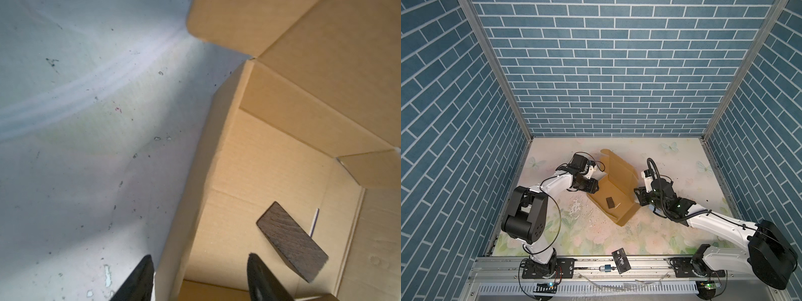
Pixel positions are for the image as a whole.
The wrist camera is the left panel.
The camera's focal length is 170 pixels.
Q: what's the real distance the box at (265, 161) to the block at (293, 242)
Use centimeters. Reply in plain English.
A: The actual distance between the box at (265, 161) and the block at (293, 242) is close to 7.9 centimeters.
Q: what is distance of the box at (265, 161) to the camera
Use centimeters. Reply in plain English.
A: The box at (265, 161) has a depth from the camera of 16.3 centimeters.
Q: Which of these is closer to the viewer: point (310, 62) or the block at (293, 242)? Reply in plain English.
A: For point (310, 62) versus the block at (293, 242), closer to the camera is point (310, 62).
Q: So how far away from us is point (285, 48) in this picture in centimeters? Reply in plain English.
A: Measured from the camera, point (285, 48) is 8.8 centimeters away.
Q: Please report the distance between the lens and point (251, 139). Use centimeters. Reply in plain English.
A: From where the picture was taken, point (251, 139) is about 15.9 centimeters away.
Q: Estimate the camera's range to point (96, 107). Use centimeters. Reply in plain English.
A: The distance between the lens and point (96, 107) is 12.7 centimeters.
